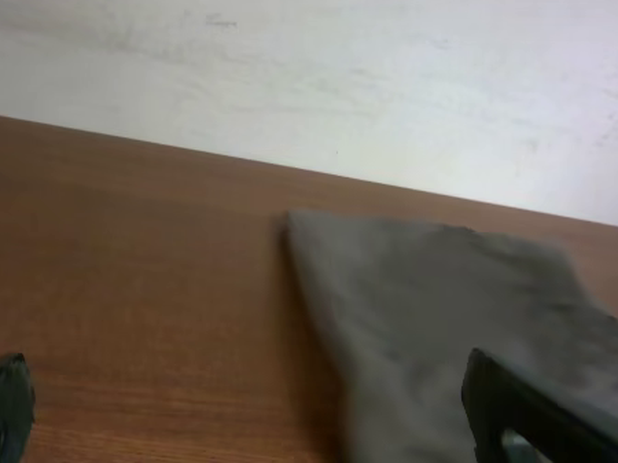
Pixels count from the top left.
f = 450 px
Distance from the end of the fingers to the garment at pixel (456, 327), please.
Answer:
Around 34.5 centimetres.
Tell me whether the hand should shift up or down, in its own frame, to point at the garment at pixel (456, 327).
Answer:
Down.
